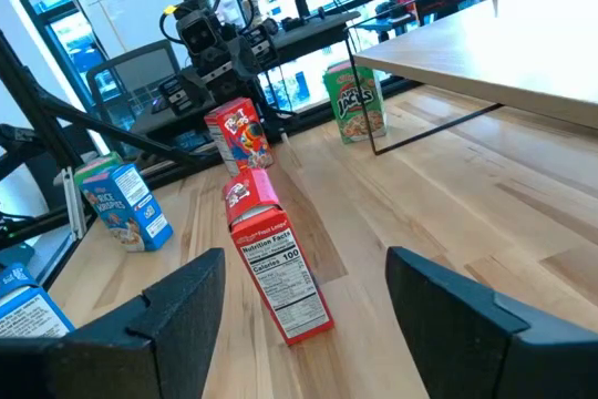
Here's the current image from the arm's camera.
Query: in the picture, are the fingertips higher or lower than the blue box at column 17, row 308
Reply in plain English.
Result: The fingertips are higher in the picture.
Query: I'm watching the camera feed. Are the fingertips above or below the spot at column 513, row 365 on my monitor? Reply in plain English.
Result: The fingertips appear above the spot at column 513, row 365 in the image.
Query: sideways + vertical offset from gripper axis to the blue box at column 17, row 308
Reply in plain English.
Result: In the end effector's frame, pointing the fingers straight at the blue box at column 17, row 308 calls for a shift of 19.4 cm left and 10.4 cm down.
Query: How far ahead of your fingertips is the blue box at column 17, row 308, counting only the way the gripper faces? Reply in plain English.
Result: The axial distance from the jaws to the blue box at column 17, row 308 is 11.2 cm.
